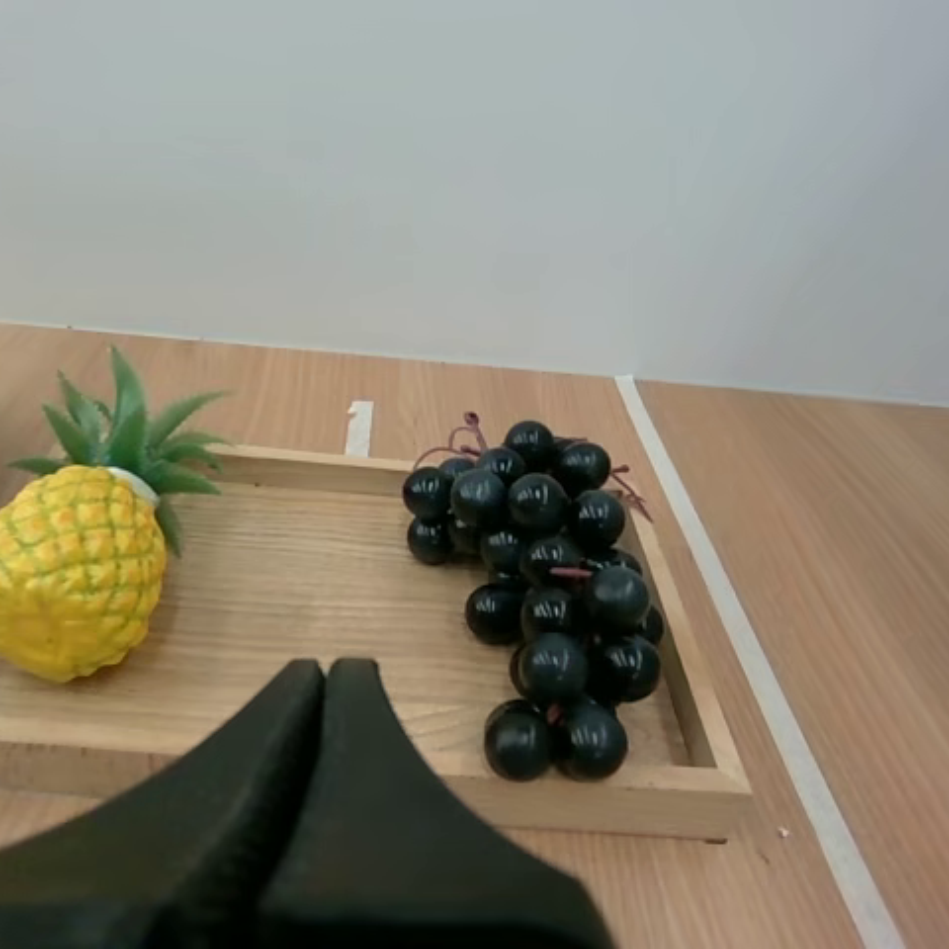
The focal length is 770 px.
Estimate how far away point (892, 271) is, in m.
0.456
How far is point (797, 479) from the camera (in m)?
0.418
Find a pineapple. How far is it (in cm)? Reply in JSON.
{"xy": [60, 582], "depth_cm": 21.9}
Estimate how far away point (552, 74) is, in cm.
39.2
